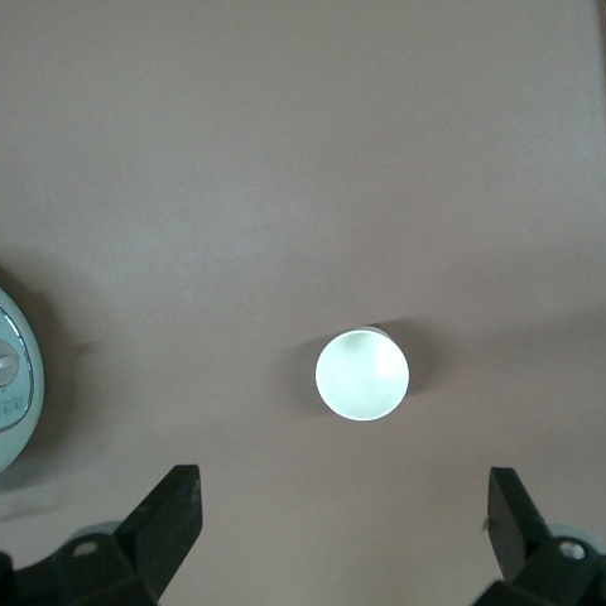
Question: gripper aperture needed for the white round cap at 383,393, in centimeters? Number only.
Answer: 7.8

